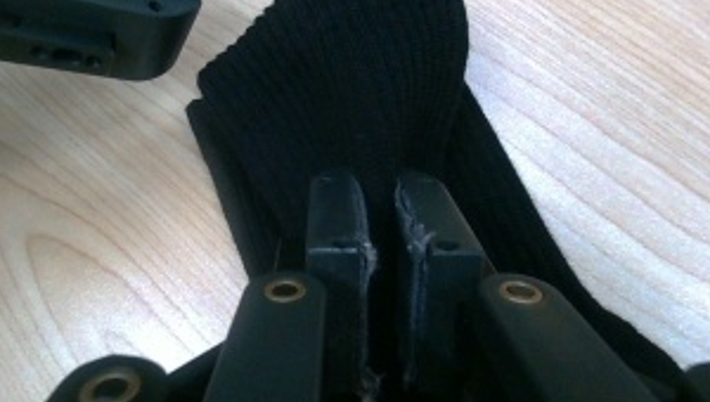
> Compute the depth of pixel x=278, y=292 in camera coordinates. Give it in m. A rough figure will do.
0.07 meters.
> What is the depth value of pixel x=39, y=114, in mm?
155 millimeters.
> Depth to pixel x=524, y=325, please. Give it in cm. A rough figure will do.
6 centimeters.
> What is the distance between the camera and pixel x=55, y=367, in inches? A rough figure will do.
5 inches.
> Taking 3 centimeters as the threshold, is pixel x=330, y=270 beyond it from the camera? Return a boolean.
True
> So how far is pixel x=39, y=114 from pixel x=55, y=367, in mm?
78 millimeters.
